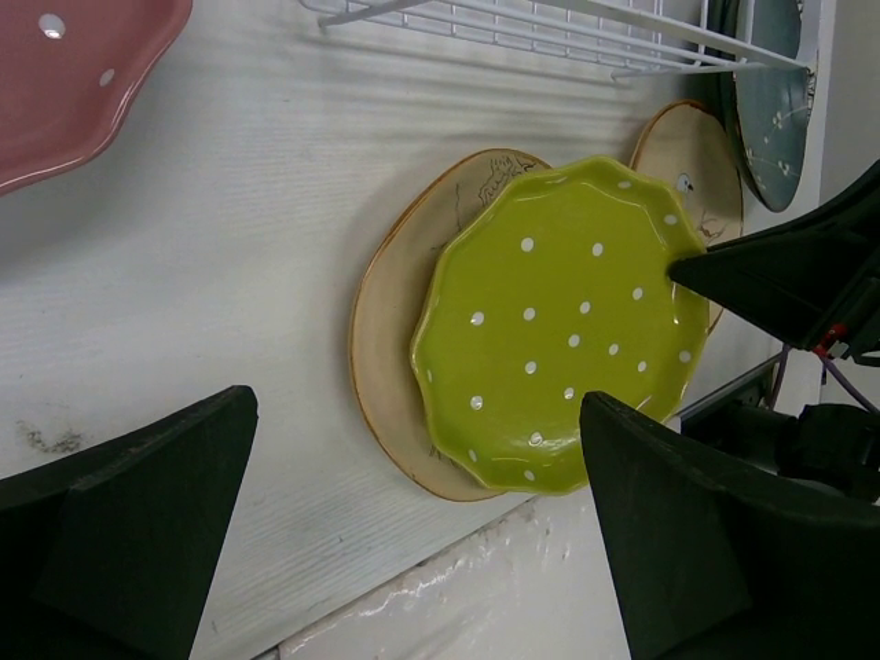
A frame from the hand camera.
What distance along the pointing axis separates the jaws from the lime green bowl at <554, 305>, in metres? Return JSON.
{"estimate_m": 0.127}
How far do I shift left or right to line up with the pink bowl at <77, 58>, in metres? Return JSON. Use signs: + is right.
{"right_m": -0.100}
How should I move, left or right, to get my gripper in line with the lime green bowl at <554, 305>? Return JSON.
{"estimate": "right"}
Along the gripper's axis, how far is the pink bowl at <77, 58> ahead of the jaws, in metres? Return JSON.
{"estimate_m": 0.081}
